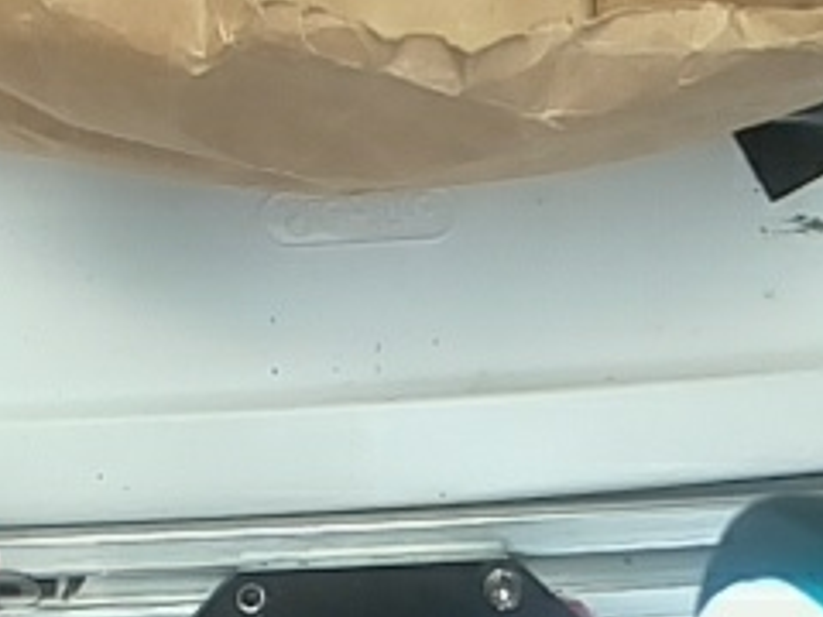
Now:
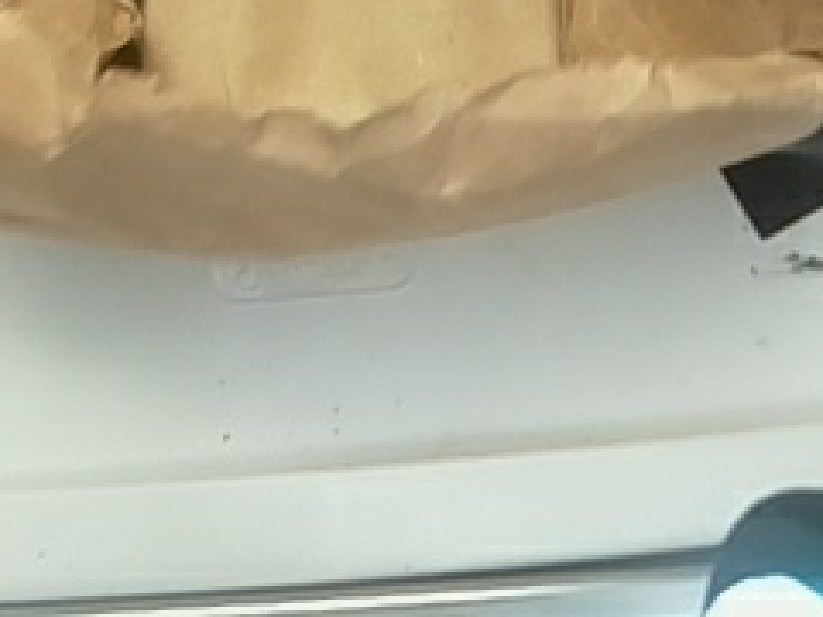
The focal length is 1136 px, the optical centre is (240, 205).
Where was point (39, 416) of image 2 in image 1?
[98, 348]
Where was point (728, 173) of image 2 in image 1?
[741, 138]
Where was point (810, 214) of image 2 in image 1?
[815, 180]
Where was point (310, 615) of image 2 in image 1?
[350, 537]
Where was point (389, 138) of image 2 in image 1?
[506, 63]
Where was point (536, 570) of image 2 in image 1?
[559, 501]
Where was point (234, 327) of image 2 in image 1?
[285, 269]
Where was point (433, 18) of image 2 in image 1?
out of view
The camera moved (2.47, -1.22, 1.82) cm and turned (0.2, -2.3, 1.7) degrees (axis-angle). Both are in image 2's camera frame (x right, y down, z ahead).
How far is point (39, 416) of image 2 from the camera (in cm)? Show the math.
Same point in image 1: (98, 348)
Lens distortion: small
Without the rotation = (98, 348) rotated by (-0.2, 2.3, -1.7) degrees = (148, 355)
Disparity in x = 148 - 39 = 109 px
Pixels from centre = 148 - 240 = -92 px
Depth = (focal length * move right - pixels from centre * move ahead) / disparity = (1136 * 2.47 - (-92) * 1.82) / 109 = (2805.92 - (-167.44)) / 109 = 2973.36 / 109 = 27.3 cm
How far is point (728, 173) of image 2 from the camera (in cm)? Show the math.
Same point in image 1: (741, 138)
Lens distortion: small
Without the rotation = (741, 138) rotated by (-0.2, 2.3, -1.7) degrees = (794, 125)
Disparity in x = 794 - 728 = 66 px
Pixels from centre = 794 - 240 = 554 px
Depth = (focal length * move right - pixels from centre * move ahead) / disparity = (1136 * 2.47 - 554 * 1.82) / 66 = (2805.92 - 1008.28) / 66 = 1797.64 / 66 = 27.2 cm
